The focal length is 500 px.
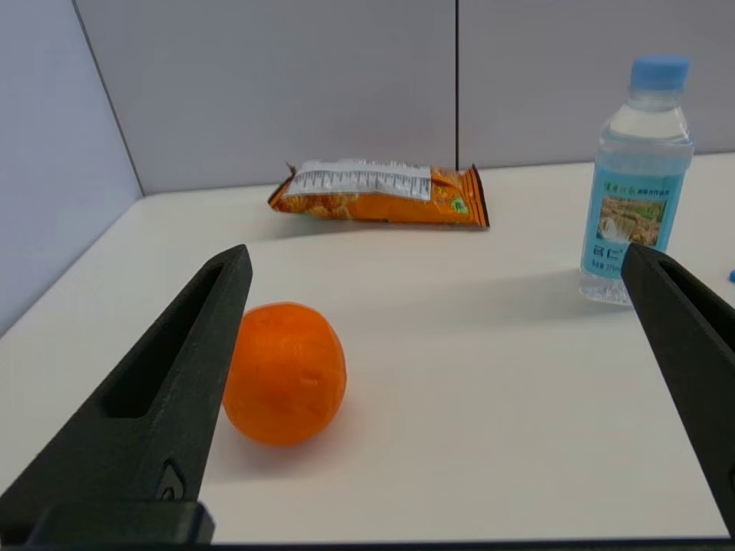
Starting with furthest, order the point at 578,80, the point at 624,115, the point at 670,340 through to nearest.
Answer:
the point at 578,80
the point at 624,115
the point at 670,340

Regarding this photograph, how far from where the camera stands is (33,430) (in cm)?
32.7

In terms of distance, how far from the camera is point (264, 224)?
21.67 inches

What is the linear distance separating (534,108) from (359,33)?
224 millimetres

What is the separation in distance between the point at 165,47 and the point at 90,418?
1.947ft

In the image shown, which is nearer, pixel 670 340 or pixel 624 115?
pixel 670 340

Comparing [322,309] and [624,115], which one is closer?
[624,115]

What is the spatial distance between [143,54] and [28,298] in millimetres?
295

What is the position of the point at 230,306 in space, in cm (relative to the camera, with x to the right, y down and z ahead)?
(-2.9, 0.7, 10.8)

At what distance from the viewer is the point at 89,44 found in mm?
567

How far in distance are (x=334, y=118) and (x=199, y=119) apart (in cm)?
16.1

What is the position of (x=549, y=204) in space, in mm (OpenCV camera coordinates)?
(199, -77, 525)

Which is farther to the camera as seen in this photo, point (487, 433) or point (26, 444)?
point (26, 444)

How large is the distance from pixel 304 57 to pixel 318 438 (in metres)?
0.44

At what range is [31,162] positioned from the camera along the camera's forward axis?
1.543ft

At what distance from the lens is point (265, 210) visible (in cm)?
58.3

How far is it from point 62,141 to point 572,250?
50.7 centimetres

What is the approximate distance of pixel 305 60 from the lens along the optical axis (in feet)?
1.87

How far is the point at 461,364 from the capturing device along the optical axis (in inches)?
13.04

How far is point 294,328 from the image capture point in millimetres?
271

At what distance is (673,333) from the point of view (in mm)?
95

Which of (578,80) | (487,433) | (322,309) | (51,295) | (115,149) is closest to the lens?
(487,433)

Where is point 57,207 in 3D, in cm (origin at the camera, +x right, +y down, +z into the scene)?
(-30.0, -6.6, 50.4)
